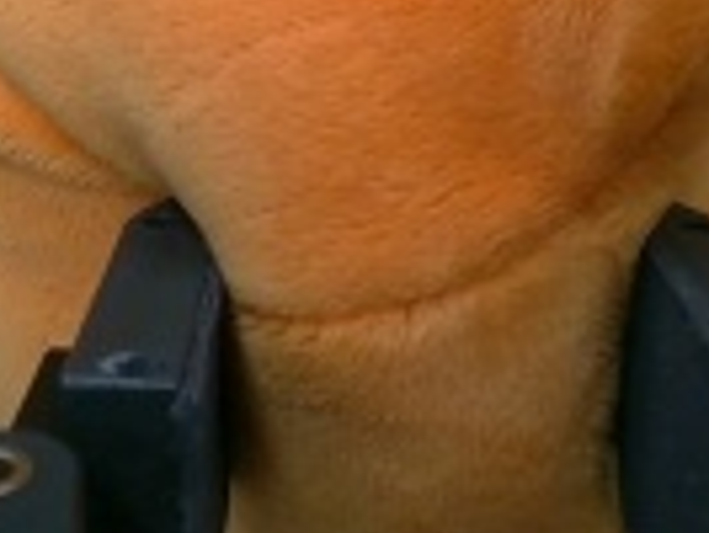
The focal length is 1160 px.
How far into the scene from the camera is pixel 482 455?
91 mm

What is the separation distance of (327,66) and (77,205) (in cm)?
2.8

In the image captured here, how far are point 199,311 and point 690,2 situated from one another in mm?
40

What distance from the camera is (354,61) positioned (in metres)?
0.078

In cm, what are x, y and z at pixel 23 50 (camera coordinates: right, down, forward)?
(-2.5, -1.6, 8.6)

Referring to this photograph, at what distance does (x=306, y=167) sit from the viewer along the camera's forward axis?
0.081m

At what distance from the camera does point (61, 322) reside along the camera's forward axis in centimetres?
10.2

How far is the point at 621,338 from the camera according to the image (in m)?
0.092

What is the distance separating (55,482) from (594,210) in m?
0.044

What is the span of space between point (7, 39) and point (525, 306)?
44mm

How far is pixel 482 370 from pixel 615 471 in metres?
0.017

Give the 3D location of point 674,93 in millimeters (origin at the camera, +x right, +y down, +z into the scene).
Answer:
(23, -13, 85)

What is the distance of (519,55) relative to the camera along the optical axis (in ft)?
0.260

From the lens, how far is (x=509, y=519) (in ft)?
0.311

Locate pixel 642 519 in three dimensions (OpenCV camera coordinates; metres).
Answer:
(0.022, 0.019, 0.090)

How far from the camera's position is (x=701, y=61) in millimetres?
84

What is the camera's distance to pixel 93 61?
83mm
